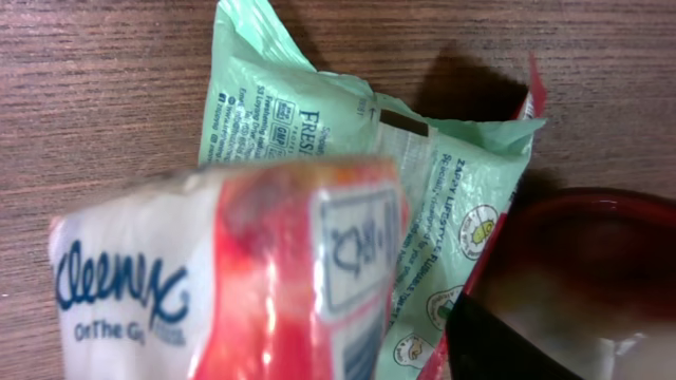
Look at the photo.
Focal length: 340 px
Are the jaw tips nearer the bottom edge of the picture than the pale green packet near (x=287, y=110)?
yes
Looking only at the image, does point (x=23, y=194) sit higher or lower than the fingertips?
higher
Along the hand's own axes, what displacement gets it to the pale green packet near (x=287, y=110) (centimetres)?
left 1 / up 6 / forward 0
